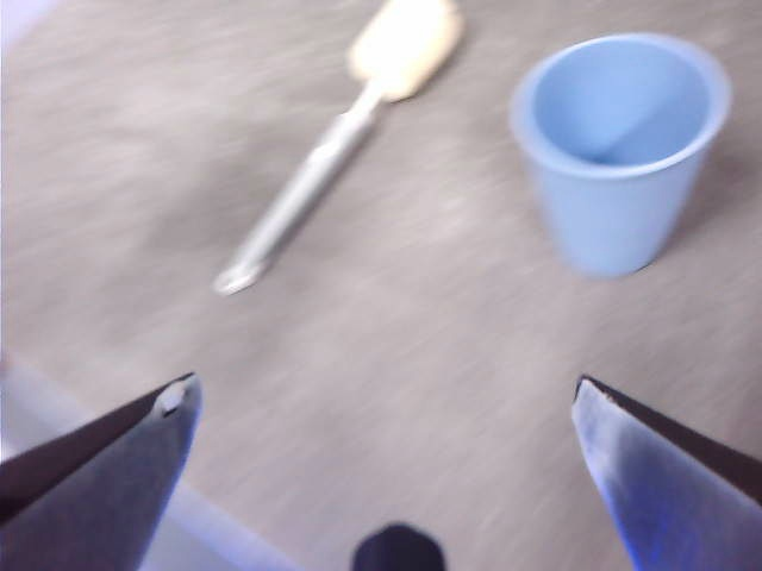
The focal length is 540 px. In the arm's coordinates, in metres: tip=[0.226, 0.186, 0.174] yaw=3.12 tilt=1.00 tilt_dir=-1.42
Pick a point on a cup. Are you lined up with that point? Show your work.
Cup: pixel (617, 118)
Going straight down, the gripper lands at: (469, 521)
Gap right in the image ≈ 0.097 m
Gap up in the image ≈ 0.166 m
Image right, in the arm's axes = (cos(yaw), sin(yaw)) = (cos(3.12), sin(3.12)) = (-1.000, 0.022)
Image up, in the arm's axes = (-sin(yaw), cos(yaw)) = (-0.022, -1.000)
Move = gap right × image right + gap up × image up = 0.097 × (-1.000, 0.022) + 0.166 × (-0.022, -1.000) = (-0.101, -0.164) m
Target = tip + move = (0.226, 0.186) + (-0.101, -0.164) = (0.125, 0.022) m
Distance to move = √((-0.101)² + (-0.164)²) = 0.193 m
Lined up (within 0.02 m)? 0.193 ≥ 0.02, so no
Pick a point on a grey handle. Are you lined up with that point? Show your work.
Grey handle: pixel (350, 127)
Going straight down, the gripper lands at: (469, 521)
Gap right in the image ≈ -0.065 m
Gap up in the image ≈ 0.277 m
Image right, in the arm's axes = (cos(yaw), sin(yaw)) = (cos(3.12), sin(3.12)) = (-1.000, 0.022)
Image up, in the arm's axes = (-sin(yaw), cos(yaw)) = (-0.022, -1.000)
Move = gap right × image right + gap up × image up = -0.065 × (-1.000, 0.022) + 0.277 × (-0.022, -1.000) = (0.059, -0.278) m
Target = tip + move = (0.226, 0.186) + (0.059, -0.278) = (0.285, -0.092) m
Distance to move = √(0.059² + (-0.278)²) = 0.284 m
Lined up (within 0.02 m)? 0.284 ≥ 0.02, so no
